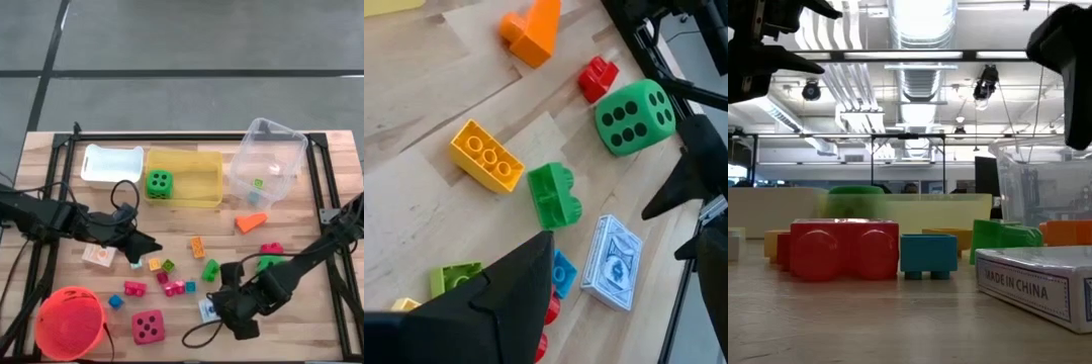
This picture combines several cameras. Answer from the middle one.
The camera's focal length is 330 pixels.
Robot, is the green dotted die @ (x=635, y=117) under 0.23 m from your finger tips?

No.

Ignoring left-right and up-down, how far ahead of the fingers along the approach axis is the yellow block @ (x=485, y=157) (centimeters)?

17.9 cm.

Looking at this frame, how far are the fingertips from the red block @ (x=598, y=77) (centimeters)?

35.8 cm.

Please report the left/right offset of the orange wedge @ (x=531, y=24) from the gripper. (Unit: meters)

Left by 0.080 m.

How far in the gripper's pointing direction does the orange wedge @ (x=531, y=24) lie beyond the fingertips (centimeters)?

29.0 cm.

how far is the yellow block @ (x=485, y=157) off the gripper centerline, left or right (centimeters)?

Left by 10.6 cm.

